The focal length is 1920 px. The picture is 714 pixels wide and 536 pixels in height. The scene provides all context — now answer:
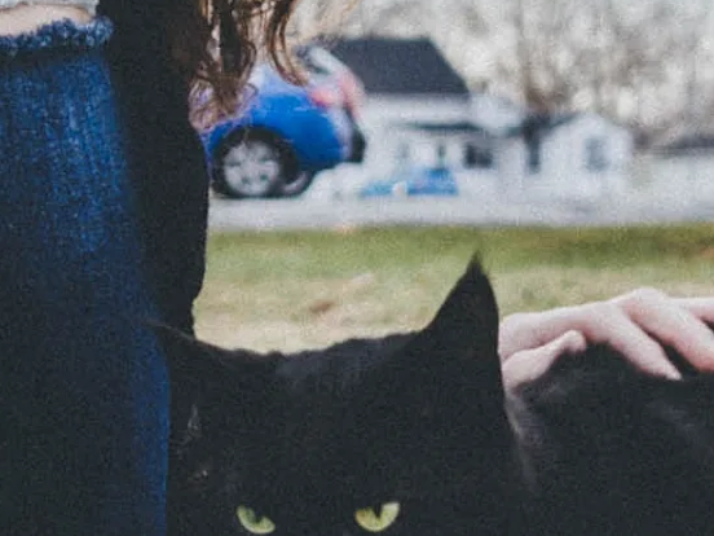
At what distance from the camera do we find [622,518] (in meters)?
1.78

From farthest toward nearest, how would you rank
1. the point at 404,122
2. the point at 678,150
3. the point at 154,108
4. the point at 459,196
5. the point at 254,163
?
the point at 678,150, the point at 404,122, the point at 459,196, the point at 254,163, the point at 154,108

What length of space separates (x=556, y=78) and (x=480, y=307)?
51.7m

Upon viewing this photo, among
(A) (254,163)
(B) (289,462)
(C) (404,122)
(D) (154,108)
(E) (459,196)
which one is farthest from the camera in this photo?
(C) (404,122)

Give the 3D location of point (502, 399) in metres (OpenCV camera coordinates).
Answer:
(0.13, 0.12, 1.78)

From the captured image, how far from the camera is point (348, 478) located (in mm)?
1815

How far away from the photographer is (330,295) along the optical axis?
786 cm

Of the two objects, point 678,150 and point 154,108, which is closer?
point 154,108

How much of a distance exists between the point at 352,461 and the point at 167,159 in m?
0.41

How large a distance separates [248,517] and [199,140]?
1.37 feet

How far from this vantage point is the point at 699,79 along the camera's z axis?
195 feet

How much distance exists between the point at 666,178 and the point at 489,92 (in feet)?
42.7

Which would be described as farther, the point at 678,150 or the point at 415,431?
the point at 678,150

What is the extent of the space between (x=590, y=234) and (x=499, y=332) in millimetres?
10890

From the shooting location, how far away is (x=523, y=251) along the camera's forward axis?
440 inches

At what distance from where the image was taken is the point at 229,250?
1042 centimetres

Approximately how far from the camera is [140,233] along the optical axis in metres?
1.44

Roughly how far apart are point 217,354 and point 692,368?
49cm

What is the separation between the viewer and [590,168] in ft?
94.8

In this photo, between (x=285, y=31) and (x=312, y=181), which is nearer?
(x=285, y=31)

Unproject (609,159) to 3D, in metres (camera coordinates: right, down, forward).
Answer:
(3.68, -1.59, 29.35)

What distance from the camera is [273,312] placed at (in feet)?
24.2

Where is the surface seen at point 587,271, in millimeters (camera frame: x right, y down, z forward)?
(1109, 18, 9677)
